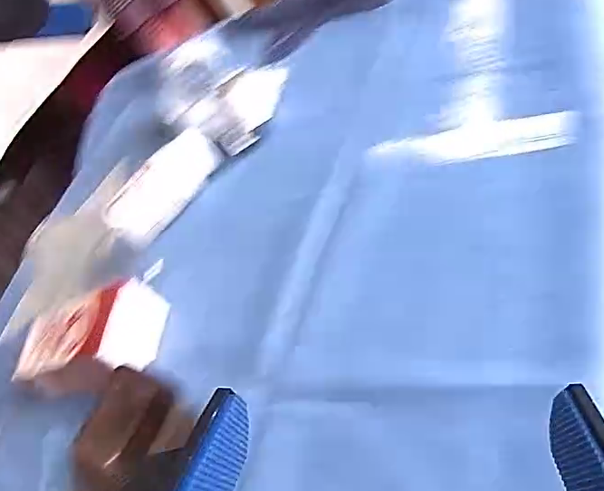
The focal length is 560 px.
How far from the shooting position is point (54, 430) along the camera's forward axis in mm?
349

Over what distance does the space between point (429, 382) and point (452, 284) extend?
0.159 feet

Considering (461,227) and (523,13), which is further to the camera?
(523,13)

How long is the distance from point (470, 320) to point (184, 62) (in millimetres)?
382

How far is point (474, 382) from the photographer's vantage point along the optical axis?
20.9 centimetres

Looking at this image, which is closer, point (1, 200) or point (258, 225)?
point (258, 225)

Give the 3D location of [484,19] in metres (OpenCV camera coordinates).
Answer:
(0.130, -0.169, 0.374)

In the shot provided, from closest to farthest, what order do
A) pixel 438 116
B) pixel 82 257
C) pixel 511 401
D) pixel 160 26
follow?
pixel 511 401 < pixel 438 116 < pixel 82 257 < pixel 160 26

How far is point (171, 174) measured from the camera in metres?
0.405

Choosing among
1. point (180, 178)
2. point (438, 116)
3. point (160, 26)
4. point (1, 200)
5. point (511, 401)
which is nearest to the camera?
point (511, 401)

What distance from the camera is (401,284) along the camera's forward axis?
0.861ft

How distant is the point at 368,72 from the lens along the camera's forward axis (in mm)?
408

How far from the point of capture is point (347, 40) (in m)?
0.463

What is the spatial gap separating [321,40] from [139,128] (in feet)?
0.803

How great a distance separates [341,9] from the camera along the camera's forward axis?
49.9 cm

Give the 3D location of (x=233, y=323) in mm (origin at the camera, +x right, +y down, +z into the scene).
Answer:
(-39, 44, 312)

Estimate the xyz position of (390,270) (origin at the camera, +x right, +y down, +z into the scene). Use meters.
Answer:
(0.043, 0.012, 0.272)

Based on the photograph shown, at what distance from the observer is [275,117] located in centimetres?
44.2

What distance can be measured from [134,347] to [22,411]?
0.512 ft

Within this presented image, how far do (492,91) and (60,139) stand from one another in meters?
2.215

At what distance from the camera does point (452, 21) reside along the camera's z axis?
1.297 feet

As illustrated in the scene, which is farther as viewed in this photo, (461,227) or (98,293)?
(98,293)

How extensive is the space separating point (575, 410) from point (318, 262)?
0.714ft
